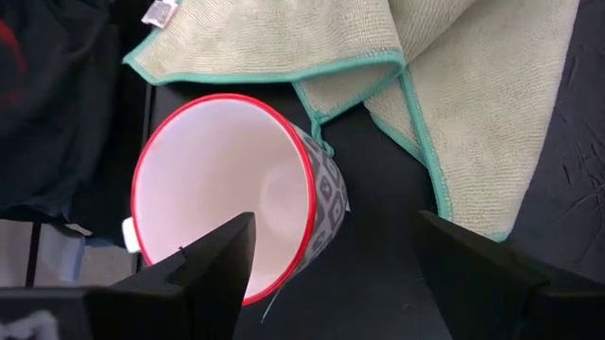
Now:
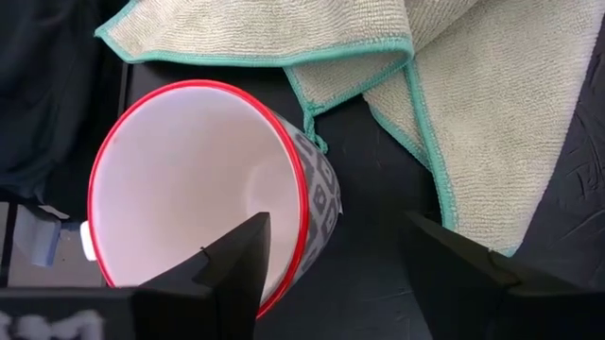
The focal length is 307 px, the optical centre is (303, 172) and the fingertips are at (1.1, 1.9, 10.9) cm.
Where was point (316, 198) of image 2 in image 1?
[322, 187]
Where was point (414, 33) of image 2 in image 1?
[405, 46]
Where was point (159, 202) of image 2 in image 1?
[188, 202]
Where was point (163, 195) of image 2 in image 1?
[191, 196]
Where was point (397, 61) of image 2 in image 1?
[391, 72]
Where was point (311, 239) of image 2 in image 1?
[320, 219]
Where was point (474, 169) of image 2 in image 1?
[465, 163]
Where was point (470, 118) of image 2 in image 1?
[460, 119]
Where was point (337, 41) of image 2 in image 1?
[337, 57]
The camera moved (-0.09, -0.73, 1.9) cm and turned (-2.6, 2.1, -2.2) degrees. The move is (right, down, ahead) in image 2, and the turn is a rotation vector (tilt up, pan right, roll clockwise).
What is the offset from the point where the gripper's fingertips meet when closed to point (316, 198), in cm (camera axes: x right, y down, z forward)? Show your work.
Same point in image 1: (322, 187)
Lens distortion: small
Without the rotation = (322, 187) rotated by (2.6, -2.1, 2.2) degrees = (310, 174)
Disparity in y = 174 - 198 = -24 px
Pixels from centre = 174 - 172 = 2 px
Depth = (focal length * move down - pixels from centre * move ahead) / disparity = (307 * (-0.73) - 2 * 1.9) / (-24) = (-224.11 - 3.8) / (-24) = -227.91 / (-24) = 9.5 cm
Right of the camera = (x - centre x) * depth / focal length = (316 - 303) * 9.5 / 307 = 0.4 cm
Down from the camera = (y - centre y) * depth / focal length = (198 - 172) * 9.5 / 307 = 0.8 cm
Offset = (right, down, depth) - fingertips = (0.4, 0.8, 9.5) - (1.1, 1.9, 10.9) = (-0.7, -1.1, -1.4) cm
Would the fingertips close on that exact spot? maybe
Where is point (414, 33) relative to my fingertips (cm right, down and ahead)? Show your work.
Same point in image 1: (405, 46)
Lens distortion: small
Without the rotation = (405, 46) rotated by (2.6, -2.1, 2.2) degrees = (400, 35)
Disparity in x = 400 - 414 = -14 px
Pixels from centre = 400 - 303 = 97 px
Depth = (focal length * move right - pixels from centre * move ahead) / disparity = (307 * (-0.09) - 97 * 1.9) / (-14) = (-27.63 - 184.3) / (-14) = -211.93 / (-14) = 15.1 cm
Right of the camera = (x - centre x) * depth / focal length = (414 - 303) * 15.1 / 307 = 5.5 cm
Down from the camera = (y - centre y) * depth / focal length = (33 - 172) * 15.1 / 307 = -6.8 cm
Offset = (right, down, depth) - fingertips = (5.5, -6.8, 15.1) - (1.1, 1.9, 10.9) = (4.4, -8.7, 4.2) cm
Would the fingertips close on that exact spot? no
